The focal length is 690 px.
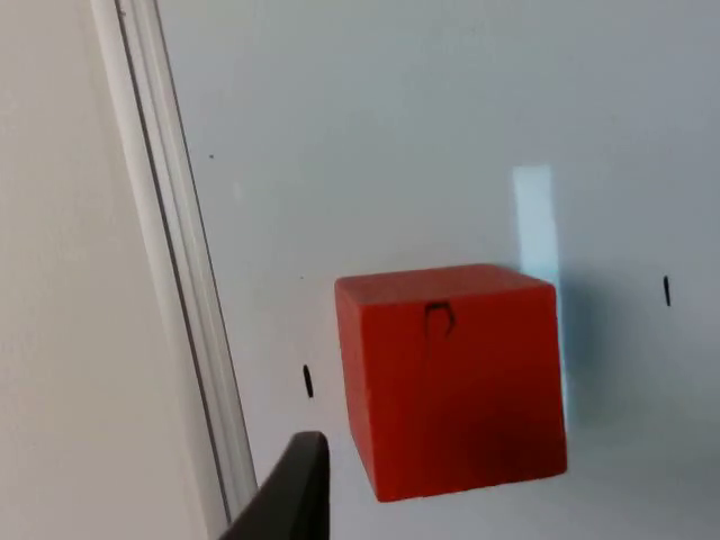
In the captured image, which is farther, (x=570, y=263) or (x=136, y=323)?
(x=570, y=263)

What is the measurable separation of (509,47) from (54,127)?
0.143 meters

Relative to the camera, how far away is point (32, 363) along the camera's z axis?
0.210 metres

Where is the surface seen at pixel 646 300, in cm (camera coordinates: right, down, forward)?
(9.9, 0.6, 24.3)

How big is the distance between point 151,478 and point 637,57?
0.211m

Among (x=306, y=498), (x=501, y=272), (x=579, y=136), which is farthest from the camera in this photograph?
(x=579, y=136)

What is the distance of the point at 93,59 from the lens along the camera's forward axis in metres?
0.204

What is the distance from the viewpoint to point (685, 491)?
25.4 centimetres

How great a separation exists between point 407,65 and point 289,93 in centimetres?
3.9

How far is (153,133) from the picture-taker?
208 mm

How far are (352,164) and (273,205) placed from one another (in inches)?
1.11

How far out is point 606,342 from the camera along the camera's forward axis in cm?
24.2

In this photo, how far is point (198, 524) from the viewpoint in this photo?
22.4 centimetres

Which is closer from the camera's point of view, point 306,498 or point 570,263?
point 306,498

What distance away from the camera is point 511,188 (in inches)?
9.06

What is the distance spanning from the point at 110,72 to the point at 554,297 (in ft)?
0.467

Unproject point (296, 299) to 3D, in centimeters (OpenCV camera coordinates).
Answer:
(-2.1, 0.5, 22.0)

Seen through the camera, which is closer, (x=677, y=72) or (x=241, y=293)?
(x=241, y=293)

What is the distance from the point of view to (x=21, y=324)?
208mm

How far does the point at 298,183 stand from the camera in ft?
0.710

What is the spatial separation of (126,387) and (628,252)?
0.173m

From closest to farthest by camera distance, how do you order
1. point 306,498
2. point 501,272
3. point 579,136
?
point 306,498 < point 501,272 < point 579,136

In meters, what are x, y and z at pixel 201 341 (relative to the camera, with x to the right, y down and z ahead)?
(-0.051, 0.018, 0.217)
